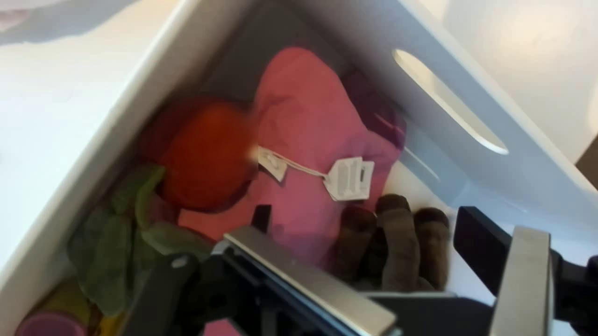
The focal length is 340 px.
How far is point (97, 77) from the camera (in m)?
0.283
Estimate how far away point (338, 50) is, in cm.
29.8
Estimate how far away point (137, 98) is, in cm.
16.7
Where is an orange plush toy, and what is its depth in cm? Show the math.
Position in the image: (198, 139)
Edge pixels: (194, 208), (200, 97)
Apparent span = √((200 − 194)² + (208 − 97)²) = 111 px
Physical span ≈ 7.8 cm
Distance = focal length × physical span / apparent span = 340 × 7.8 / 111 = 23.9 cm
